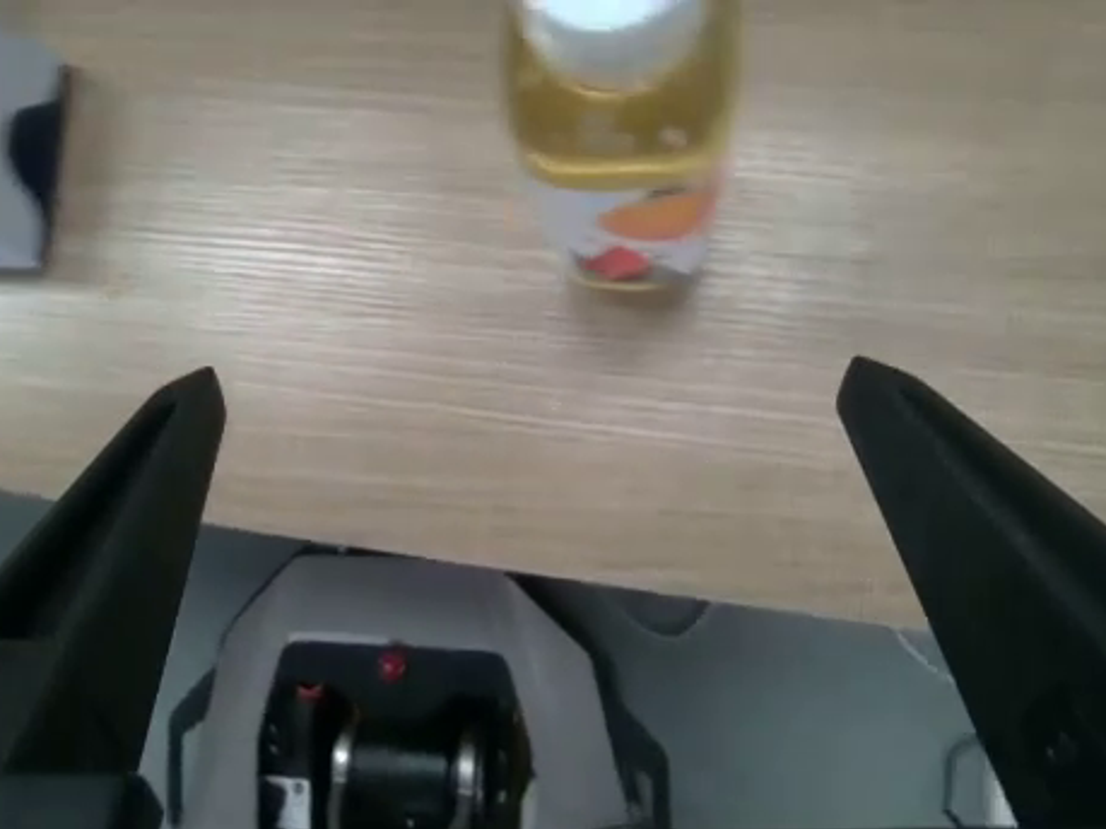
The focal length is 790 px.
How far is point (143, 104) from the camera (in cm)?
40.1
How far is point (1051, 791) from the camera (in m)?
0.076
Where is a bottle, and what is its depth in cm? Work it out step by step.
Location: (630, 133)
Edges: (516, 145), (726, 145)
Span in the image = 726 - 516 = 210 px
Real span ≈ 5.3 cm
Depth = focal length * real span / span in the image = 790 * 5.3 / 210 = 19.9 cm
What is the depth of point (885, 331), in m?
0.312
